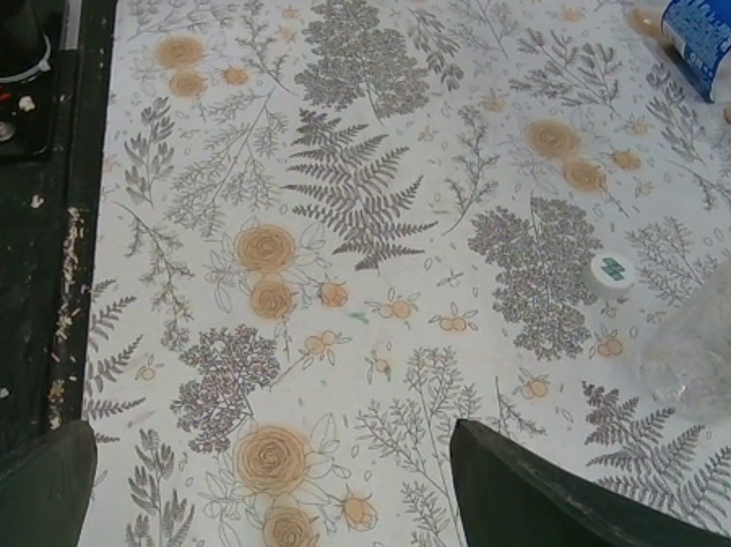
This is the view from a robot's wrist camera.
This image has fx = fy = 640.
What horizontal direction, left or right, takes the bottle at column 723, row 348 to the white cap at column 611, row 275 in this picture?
Left
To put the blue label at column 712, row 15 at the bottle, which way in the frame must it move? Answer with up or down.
Down
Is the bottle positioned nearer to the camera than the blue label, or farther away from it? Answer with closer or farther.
Closer
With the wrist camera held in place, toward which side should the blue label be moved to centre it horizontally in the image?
Left
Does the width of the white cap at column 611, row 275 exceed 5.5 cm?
No
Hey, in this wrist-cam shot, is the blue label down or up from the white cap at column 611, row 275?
Up
